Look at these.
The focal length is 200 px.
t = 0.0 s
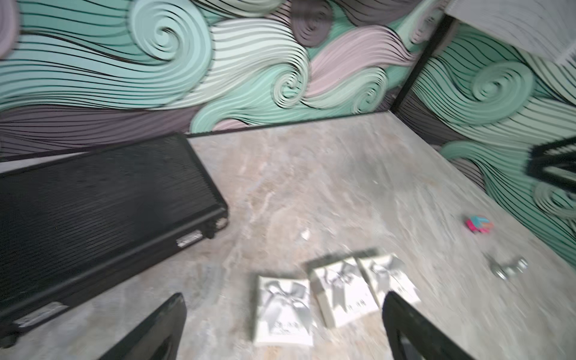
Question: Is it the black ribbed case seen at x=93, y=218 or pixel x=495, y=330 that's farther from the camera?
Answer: pixel x=495, y=330

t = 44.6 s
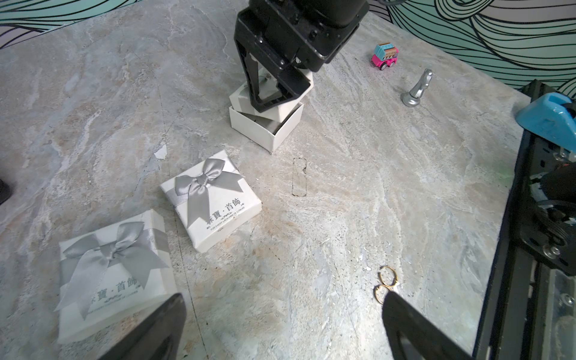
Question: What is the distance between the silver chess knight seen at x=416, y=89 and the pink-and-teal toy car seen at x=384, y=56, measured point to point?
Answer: roughly 86 millimeters

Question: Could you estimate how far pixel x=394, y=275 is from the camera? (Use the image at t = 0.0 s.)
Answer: roughly 327 millimeters

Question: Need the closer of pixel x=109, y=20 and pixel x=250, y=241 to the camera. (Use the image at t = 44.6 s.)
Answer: pixel x=250, y=241

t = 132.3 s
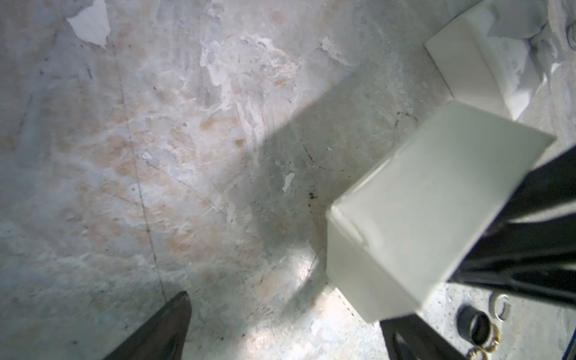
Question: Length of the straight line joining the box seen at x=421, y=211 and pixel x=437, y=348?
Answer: roughly 40 millimeters

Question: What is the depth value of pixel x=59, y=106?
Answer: roughly 85 millimeters

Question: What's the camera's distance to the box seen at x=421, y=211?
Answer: roughly 64 millimeters

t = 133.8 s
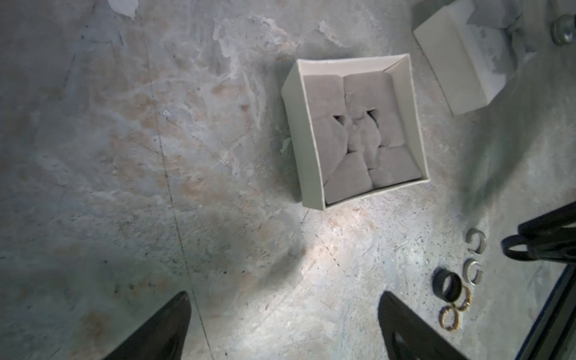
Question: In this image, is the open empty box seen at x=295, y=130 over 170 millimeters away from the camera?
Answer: no

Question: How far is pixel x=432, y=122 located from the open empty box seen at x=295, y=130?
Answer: roughly 125 millimeters

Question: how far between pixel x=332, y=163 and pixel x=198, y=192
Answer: roughly 78 millimeters

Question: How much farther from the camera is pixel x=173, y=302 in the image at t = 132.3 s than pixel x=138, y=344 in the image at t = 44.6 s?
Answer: 20 millimeters

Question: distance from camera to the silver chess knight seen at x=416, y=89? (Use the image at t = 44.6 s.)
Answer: roughly 336 millimeters

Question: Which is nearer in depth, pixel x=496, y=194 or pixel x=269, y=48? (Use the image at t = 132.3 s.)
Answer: pixel x=496, y=194

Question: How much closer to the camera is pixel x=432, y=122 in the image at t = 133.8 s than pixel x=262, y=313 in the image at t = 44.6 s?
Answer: 31 millimeters

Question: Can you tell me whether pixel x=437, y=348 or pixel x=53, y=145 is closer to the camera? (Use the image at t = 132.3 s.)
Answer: pixel x=437, y=348

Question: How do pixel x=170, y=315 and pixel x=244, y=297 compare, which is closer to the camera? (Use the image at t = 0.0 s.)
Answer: pixel x=170, y=315

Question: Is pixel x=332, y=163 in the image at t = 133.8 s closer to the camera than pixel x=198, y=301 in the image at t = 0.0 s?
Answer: yes

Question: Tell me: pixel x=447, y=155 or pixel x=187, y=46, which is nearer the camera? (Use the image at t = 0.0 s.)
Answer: pixel x=187, y=46

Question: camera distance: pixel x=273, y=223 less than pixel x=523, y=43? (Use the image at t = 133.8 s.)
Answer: yes

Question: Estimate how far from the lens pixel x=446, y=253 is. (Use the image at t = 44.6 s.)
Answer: roughly 245 millimeters

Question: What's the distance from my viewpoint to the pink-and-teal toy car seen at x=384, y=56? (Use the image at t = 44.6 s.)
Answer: roughly 369 millimeters

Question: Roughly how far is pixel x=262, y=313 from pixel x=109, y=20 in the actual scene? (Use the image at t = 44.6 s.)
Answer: roughly 525 millimeters

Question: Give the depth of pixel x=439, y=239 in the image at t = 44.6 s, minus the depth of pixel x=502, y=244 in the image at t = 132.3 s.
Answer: 187 millimeters

